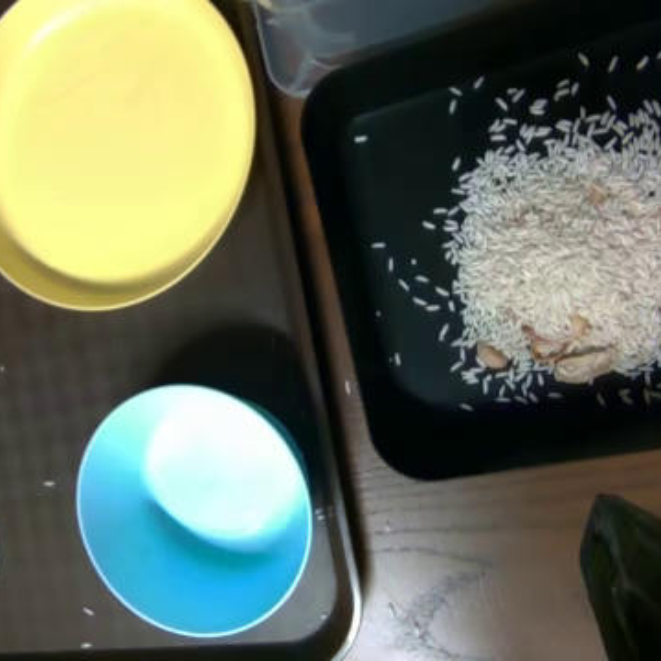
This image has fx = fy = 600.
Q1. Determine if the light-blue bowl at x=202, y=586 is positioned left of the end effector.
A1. yes

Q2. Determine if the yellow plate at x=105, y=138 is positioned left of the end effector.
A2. yes

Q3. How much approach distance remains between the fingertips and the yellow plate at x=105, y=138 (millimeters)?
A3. 279 millimeters

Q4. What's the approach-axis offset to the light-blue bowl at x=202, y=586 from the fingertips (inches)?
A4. 6.0 inches

